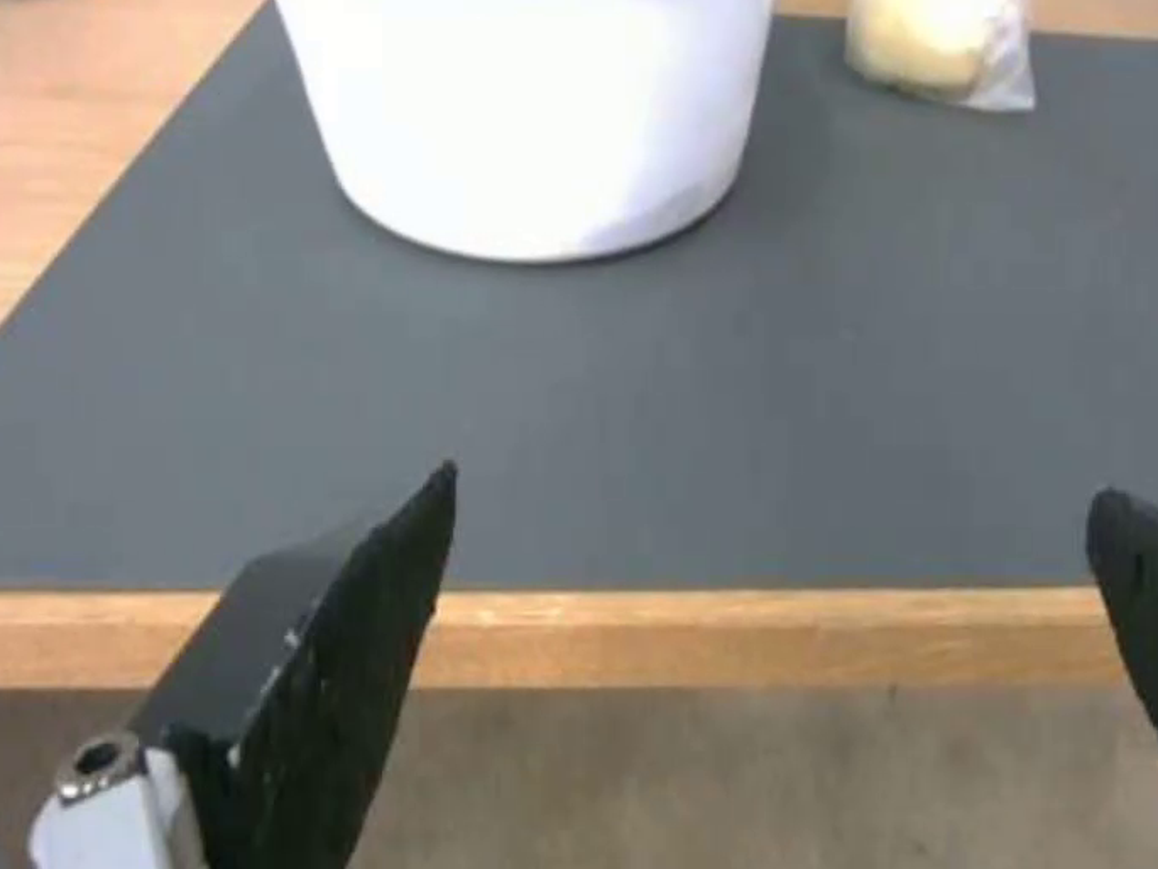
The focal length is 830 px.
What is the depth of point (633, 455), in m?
0.270
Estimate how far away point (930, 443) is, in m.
0.284
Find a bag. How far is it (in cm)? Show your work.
Pixel: (940, 4)
Edges: (851, 8), (1026, 8)
Span in the image = 1026 − 851 = 175 px
Physical span ≈ 9.4 cm
Distance = focal length × physical span / span in the image = 830 × 9.4 / 175 = 44.6 cm
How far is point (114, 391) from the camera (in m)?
0.271
